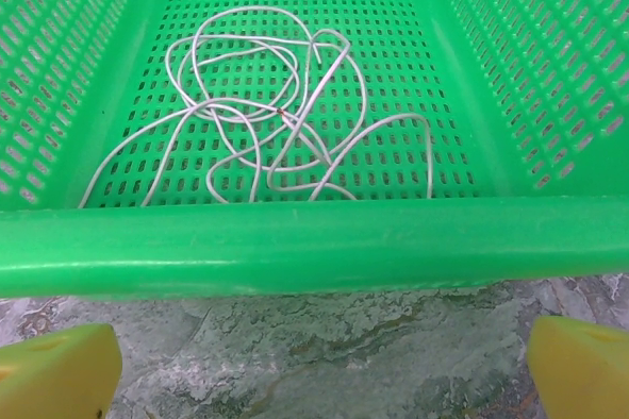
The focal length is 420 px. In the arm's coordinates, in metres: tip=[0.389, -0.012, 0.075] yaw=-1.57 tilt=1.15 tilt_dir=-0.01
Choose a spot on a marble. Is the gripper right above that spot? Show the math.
Marble: pixel (416, 364)
Spot straight below the gripper: (324, 340)
Offset right in the picture: about 0.034 m
Offset up in the picture: about 0.013 m (measured in the arm's xy plane; from this camera angle, the point appears below the landing spot)
Picture right, in the arm's axes = (cos(yaw), sin(yaw)) = (cos(-1.57), sin(-1.57)) = (0.001, -1.000)
Picture up, in the arm's axes = (-sin(yaw), cos(yaw)) = (1.000, 0.001)
Move = offset right * picture right + offset up * picture up = 0.034 * (0.001, -1.000) + 0.013 * (1.000, 0.001) = (0.013, -0.034) m
Target = tip + move = (0.389, -0.012) + (0.013, -0.034) = (0.402, -0.046) m
Distance to move = sqrt(0.013^2 + (-0.034)^2) = 0.036 m
Lined up (within 0.02 m)? 0.036 >= 0.02, so no
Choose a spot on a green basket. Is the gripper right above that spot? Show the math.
Green basket: pixel (511, 34)
Spot straight below the gripper: (324, 340)
Offset right in the picture: about 0.094 m
Offset up in the picture: about 0.152 m
Picture right, in the arm's axes = (cos(yaw), sin(yaw)) = (cos(-1.57), sin(-1.57)) = (0.001, -1.000)
Picture up, in the arm's axes = (-sin(yaw), cos(yaw)) = (1.000, 0.001)
Move = offset right * picture right + offset up * picture up = 0.094 * (0.001, -1.000) + 0.152 * (1.000, 0.001) = (0.152, -0.094) m
Target = tip + move = (0.389, -0.012) + (0.152, -0.094) = (0.541, -0.106) m
Distance to move = sqrt(0.152^2 + (-0.094)^2) = 0.179 m
Lined up (within 0.02 m)? 0.179 >= 0.02, so no
